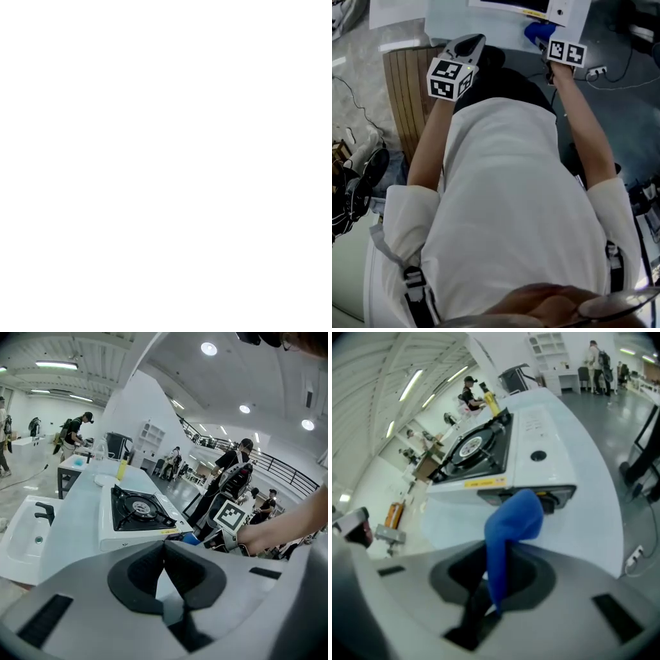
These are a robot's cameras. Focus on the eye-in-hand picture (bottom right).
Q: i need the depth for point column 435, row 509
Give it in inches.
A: approximately 12.4 in
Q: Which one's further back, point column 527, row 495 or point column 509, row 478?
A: point column 509, row 478
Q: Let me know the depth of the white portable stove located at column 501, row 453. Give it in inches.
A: approximately 6.0 in
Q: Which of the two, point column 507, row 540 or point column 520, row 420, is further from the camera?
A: point column 520, row 420
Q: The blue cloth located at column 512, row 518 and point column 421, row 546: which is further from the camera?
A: point column 421, row 546
